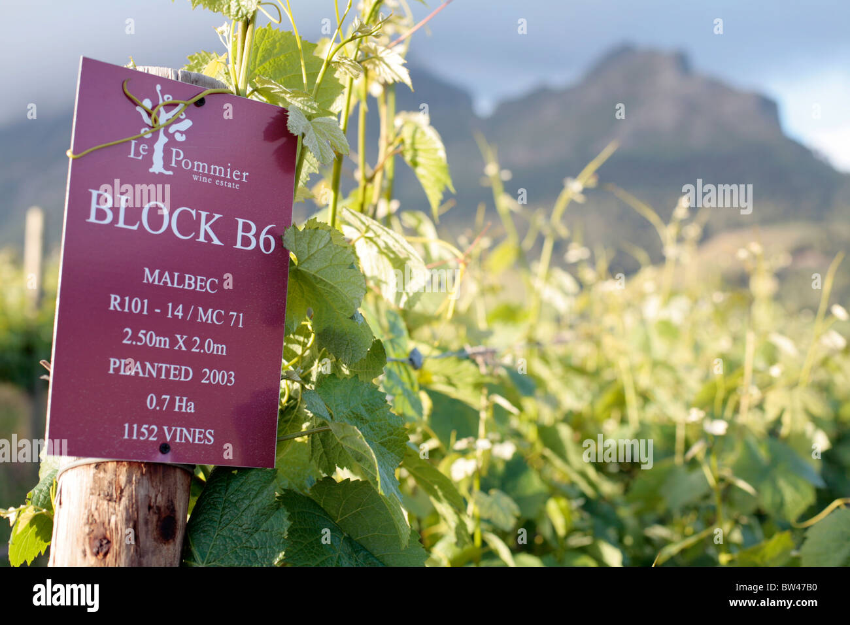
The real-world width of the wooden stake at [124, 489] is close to nine centimetres.
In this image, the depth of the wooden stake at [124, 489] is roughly fifty-seven centimetres.
